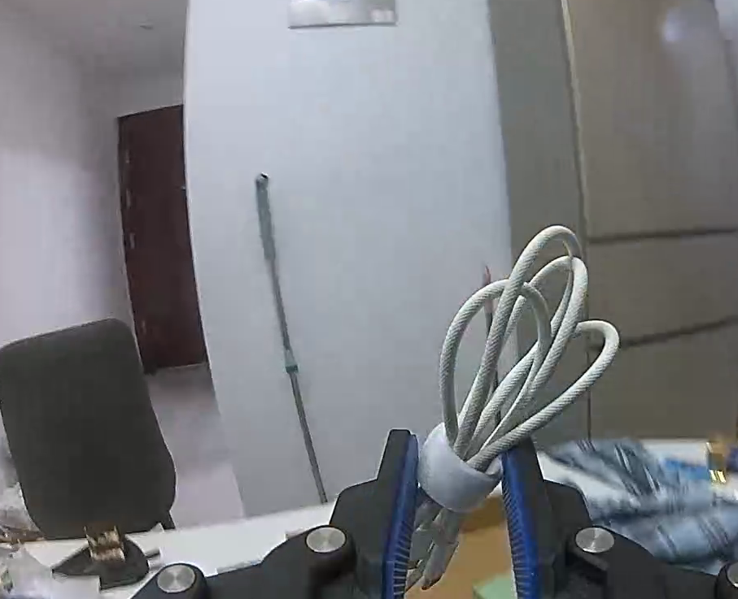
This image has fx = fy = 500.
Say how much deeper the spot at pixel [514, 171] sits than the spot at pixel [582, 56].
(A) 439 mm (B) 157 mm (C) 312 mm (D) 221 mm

A

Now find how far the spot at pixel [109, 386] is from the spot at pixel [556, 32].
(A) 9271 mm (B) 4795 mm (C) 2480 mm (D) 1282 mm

D

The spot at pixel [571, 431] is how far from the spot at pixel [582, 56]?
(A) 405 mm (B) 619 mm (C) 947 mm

C

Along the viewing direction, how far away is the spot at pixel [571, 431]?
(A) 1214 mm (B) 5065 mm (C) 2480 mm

A

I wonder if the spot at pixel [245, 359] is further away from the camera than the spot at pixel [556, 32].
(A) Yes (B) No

A

